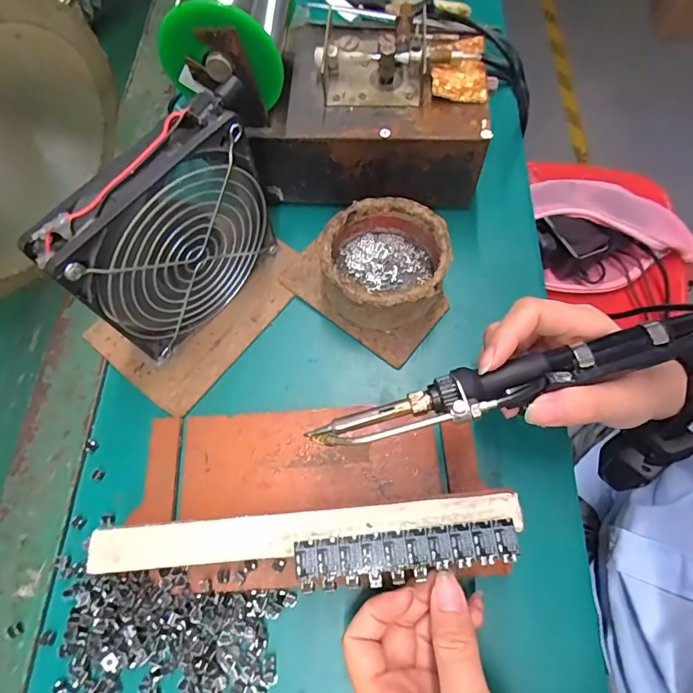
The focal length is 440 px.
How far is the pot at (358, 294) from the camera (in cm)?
30.2
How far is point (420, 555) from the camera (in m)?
0.22
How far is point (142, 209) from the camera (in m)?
0.25
